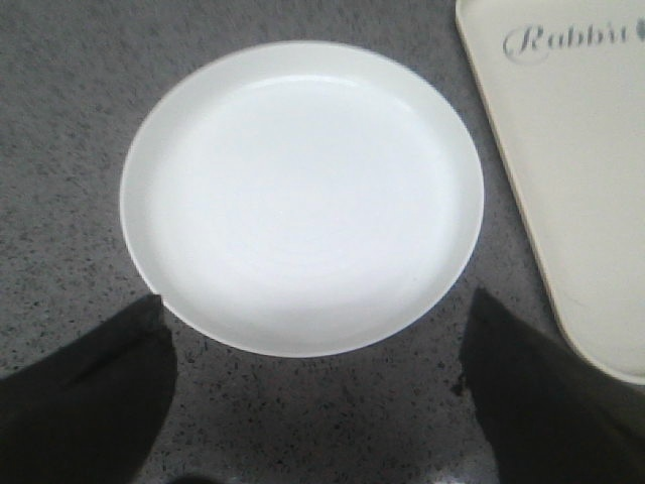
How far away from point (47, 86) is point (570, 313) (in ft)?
1.045

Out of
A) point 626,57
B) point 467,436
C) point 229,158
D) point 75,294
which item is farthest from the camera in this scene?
point 626,57

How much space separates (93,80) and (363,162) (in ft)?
0.566

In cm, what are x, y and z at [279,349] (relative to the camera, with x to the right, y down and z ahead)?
(-1.9, 5.7, 21.7)

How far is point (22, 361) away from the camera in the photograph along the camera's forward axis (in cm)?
23.1

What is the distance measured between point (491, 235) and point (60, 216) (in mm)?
228

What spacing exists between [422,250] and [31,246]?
0.660ft

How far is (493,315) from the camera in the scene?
0.099 meters

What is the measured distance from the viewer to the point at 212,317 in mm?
229

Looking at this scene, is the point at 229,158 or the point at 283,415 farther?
the point at 229,158

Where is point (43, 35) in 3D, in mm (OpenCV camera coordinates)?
(-178, -117, 318)

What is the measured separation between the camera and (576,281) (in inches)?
9.90

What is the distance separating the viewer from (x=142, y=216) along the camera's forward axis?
0.817 ft

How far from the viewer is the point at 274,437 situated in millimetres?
220

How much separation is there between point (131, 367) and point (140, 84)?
25.3 centimetres

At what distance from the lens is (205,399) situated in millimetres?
226

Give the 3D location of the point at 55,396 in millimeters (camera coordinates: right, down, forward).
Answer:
(-38, 25, 70)

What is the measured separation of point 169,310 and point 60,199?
10.0 cm

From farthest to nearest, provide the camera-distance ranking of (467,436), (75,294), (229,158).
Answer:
(229,158) → (75,294) → (467,436)

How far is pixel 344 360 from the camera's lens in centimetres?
23.4

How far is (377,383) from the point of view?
0.230m

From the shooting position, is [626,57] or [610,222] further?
[626,57]

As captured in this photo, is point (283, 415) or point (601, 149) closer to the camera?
point (283, 415)
